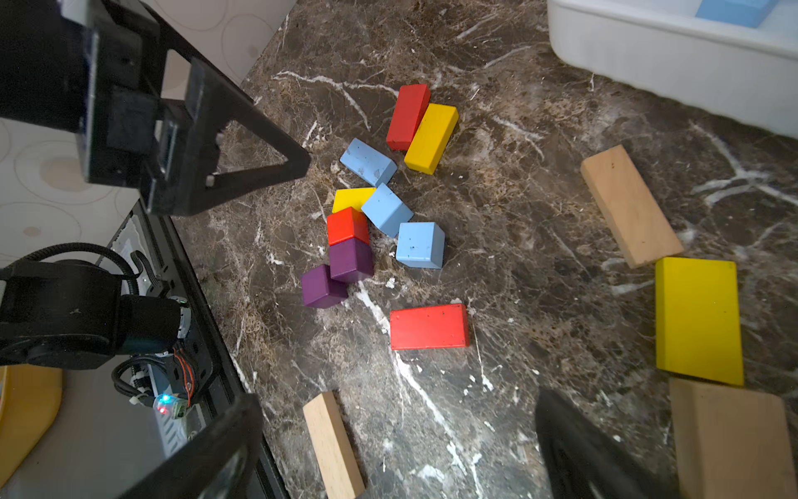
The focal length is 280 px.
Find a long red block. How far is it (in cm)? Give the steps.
Position in the image: (428, 326)
Endpoints: (390, 329), (468, 325)
Span in the image = sqrt((468 - 390)^2 + (329 - 325)^2) = 78 px
Physical span: about 6.2 cm
Depth = focal length * physical span / span in the image = 280 * 6.2 / 78 = 22.3 cm
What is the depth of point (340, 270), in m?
0.25
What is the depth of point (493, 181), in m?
0.24
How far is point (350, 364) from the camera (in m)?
0.25
